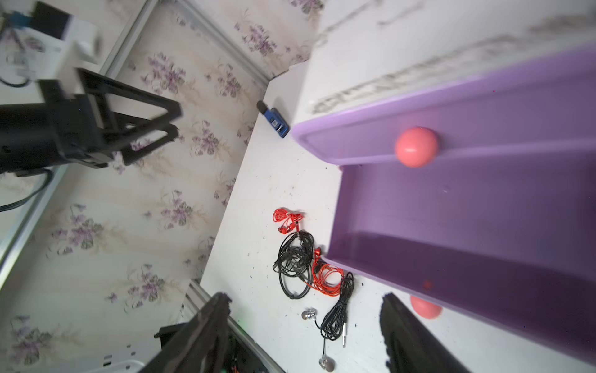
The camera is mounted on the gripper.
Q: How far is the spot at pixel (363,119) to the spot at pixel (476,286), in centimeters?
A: 16.5cm
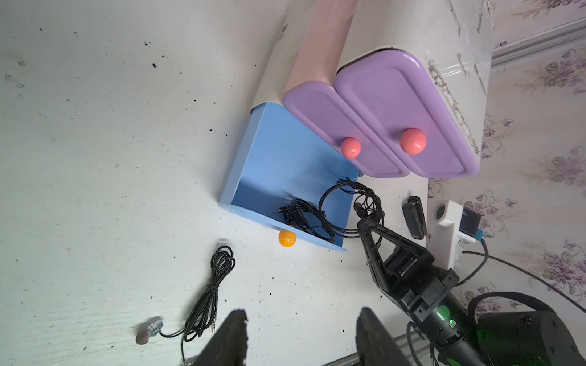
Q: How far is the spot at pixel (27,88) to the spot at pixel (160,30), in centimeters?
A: 12.8cm
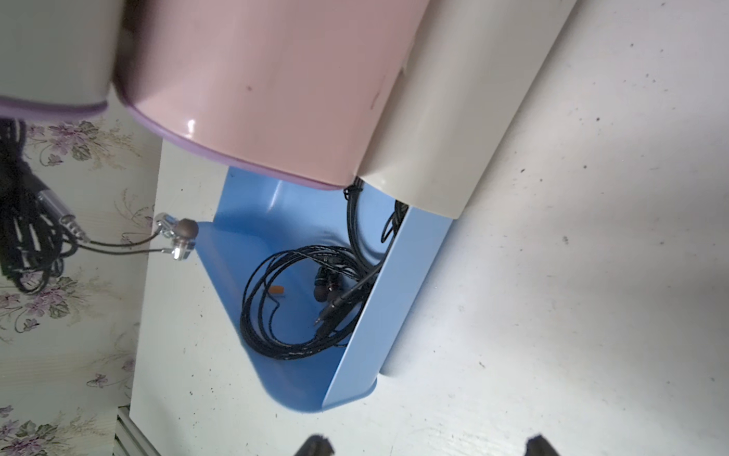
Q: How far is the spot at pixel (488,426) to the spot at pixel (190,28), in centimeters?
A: 18.8cm
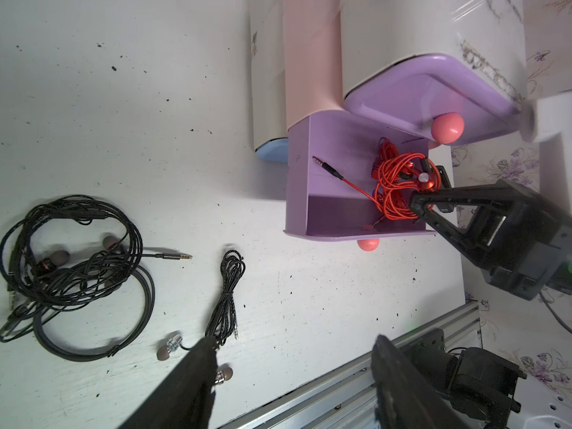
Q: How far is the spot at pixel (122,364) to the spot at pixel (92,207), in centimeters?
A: 13.5cm
